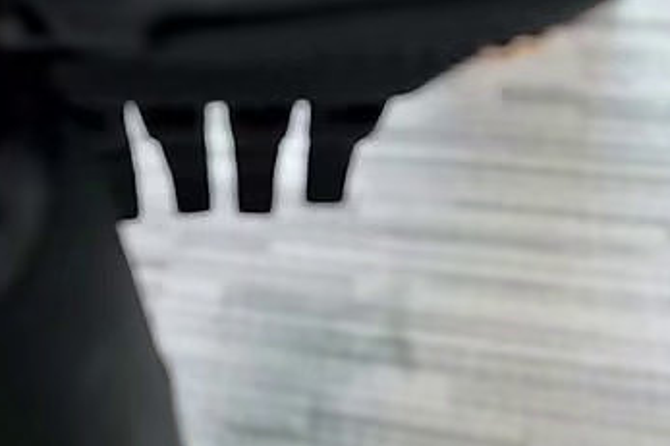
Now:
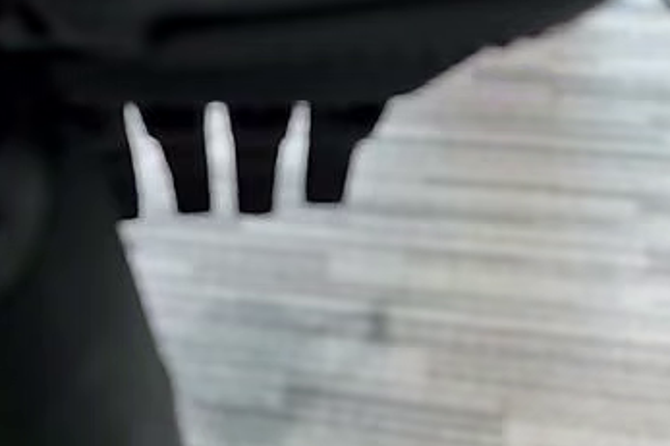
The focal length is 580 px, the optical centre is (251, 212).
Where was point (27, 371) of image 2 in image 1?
on the gripper
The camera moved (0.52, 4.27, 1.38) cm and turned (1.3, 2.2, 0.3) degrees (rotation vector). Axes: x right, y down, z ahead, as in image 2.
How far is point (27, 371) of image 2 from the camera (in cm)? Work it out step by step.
In image 1: it moves with the camera, so can't triangulate
Depth by eye ≈ 7.2 cm
